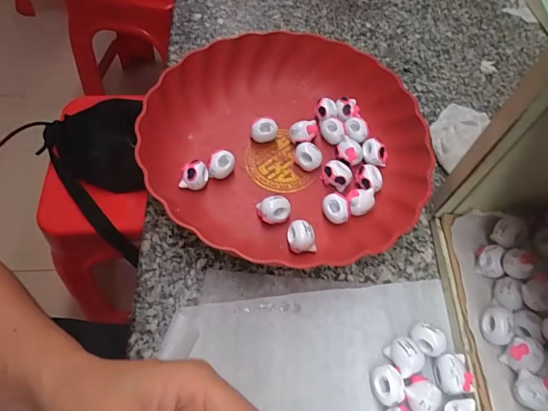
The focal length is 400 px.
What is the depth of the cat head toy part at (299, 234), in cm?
33.1
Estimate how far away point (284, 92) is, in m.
0.33
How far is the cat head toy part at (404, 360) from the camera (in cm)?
28.7
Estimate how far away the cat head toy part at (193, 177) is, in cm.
35.2
